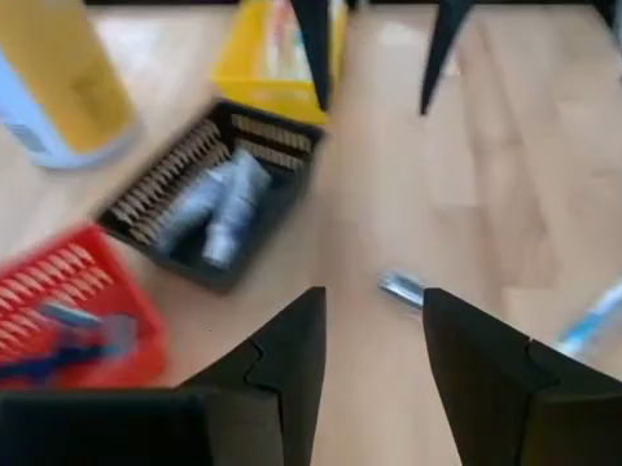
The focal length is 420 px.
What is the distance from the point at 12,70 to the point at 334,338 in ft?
1.018

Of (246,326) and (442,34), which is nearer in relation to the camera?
(442,34)

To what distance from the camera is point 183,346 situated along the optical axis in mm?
294

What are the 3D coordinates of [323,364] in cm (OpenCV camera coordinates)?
(0.3, 3.1, 9.9)

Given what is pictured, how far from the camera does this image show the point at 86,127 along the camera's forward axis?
0.382 m

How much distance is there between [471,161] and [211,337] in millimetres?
270

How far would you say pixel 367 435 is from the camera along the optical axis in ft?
0.817

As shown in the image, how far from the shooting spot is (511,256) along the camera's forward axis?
31.5 cm

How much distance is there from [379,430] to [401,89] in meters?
0.343

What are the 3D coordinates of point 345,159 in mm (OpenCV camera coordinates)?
(33, -68, 391)

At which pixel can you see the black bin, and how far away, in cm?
(213,206), 34.1 cm

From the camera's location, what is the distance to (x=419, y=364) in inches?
10.71

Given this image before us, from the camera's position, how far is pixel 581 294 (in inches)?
11.46

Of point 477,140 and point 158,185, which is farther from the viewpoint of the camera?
point 477,140

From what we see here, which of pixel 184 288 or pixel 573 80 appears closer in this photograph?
pixel 184 288

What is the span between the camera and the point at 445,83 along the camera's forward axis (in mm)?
451

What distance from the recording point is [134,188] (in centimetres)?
32.0

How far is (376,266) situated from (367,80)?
24.0cm
